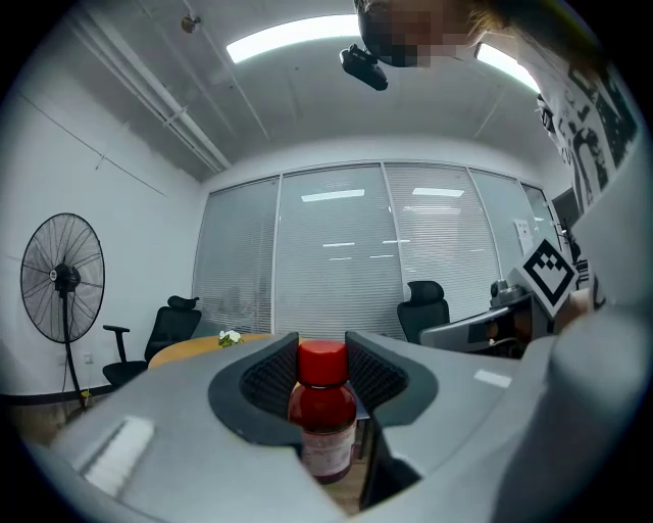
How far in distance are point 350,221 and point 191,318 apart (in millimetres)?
1723

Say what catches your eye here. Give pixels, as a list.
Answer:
- small bottle (327, 409)

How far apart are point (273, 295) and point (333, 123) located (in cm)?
230.5

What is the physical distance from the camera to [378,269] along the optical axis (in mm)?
1241

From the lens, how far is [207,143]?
4.329ft

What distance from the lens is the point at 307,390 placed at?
92 mm

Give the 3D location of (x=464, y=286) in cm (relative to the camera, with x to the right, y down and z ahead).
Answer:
(125.5, 22.7, 108.9)

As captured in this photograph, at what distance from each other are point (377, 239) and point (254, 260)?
1.159 meters

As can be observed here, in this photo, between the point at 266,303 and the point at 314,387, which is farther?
the point at 266,303

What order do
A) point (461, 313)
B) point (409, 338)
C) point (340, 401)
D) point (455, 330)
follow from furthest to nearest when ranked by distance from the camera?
point (461, 313) → point (409, 338) → point (455, 330) → point (340, 401)

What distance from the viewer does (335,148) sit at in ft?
5.182

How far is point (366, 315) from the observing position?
3.861ft

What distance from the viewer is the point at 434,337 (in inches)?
5.43

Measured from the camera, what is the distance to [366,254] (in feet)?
4.197

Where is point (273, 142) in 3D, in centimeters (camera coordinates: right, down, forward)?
(-69.3, -163.7, 176.2)

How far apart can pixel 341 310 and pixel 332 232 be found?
0.678m

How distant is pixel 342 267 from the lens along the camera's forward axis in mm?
1288

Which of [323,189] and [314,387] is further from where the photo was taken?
[323,189]
